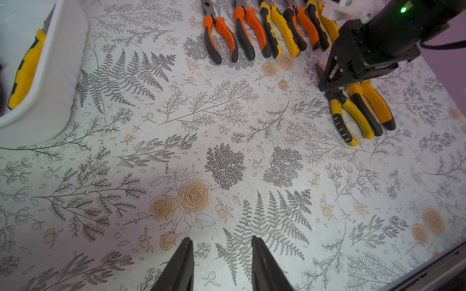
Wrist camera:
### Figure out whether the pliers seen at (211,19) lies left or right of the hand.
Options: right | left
left

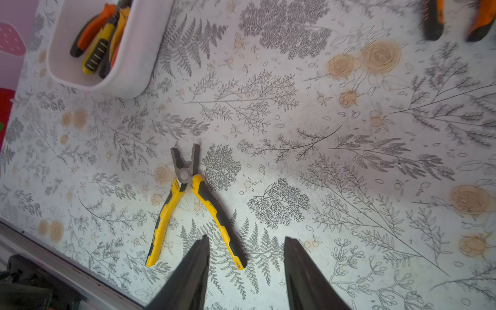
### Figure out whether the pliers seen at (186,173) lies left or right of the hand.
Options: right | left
left

